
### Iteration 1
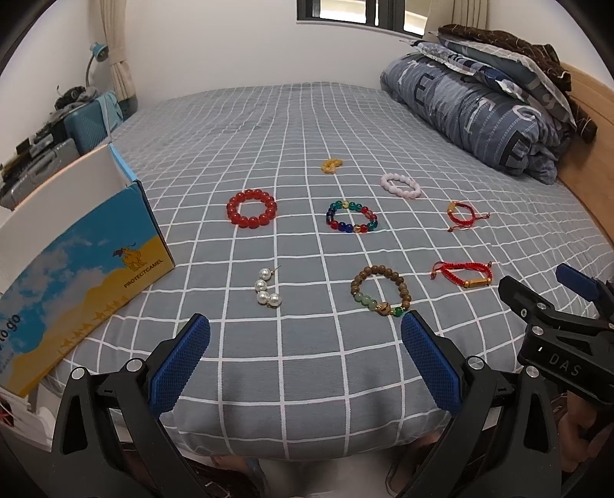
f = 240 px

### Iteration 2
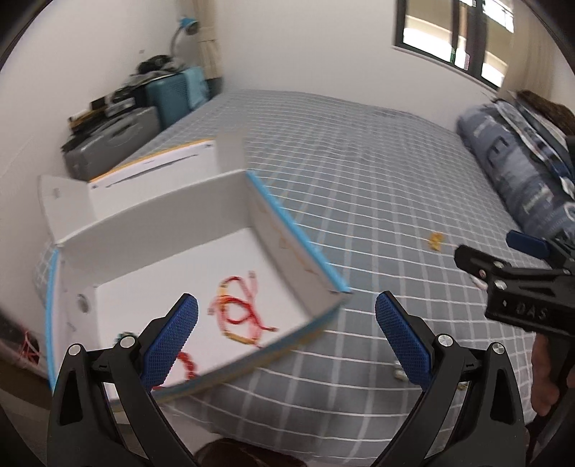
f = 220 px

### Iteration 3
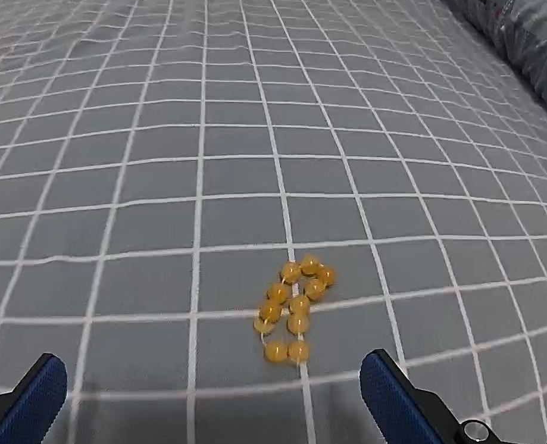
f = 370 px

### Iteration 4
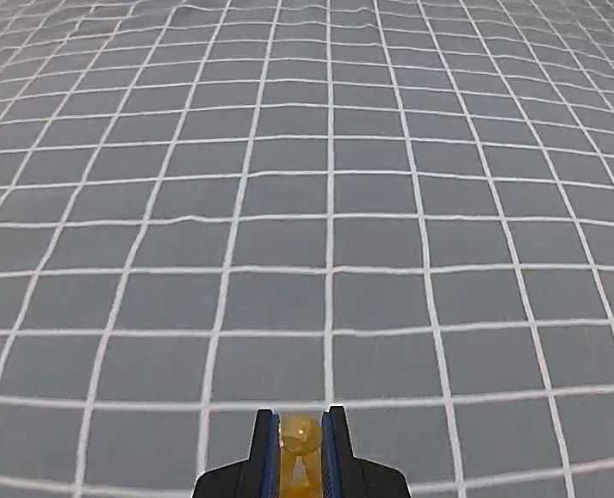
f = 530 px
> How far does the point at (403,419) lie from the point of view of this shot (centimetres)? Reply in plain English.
The estimated depth of the point at (403,419) from the camera is 20 centimetres.
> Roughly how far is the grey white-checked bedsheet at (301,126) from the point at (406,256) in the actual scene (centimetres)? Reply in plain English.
The straight-line distance between the grey white-checked bedsheet at (301,126) and the point at (406,256) is 13 centimetres.
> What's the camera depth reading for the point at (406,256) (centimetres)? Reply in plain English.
The point at (406,256) sits 26 centimetres from the camera.
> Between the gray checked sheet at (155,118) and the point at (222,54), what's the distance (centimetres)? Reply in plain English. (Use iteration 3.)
The Euclidean distance from the gray checked sheet at (155,118) to the point at (222,54) measures 13 centimetres.
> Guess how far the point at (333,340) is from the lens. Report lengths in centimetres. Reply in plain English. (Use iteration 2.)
Seen from the camera, the point at (333,340) lies at a depth of 27 centimetres.
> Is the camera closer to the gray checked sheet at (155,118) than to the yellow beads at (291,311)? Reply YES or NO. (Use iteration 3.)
NO
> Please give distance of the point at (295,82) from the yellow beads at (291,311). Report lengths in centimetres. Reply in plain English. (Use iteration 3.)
Taking depth into account, the point at (295,82) and the yellow beads at (291,311) are 23 centimetres apart.
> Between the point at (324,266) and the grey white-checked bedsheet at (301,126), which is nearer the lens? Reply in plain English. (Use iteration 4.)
Between the grey white-checked bedsheet at (301,126) and the point at (324,266), the lens is nearest to the point at (324,266).
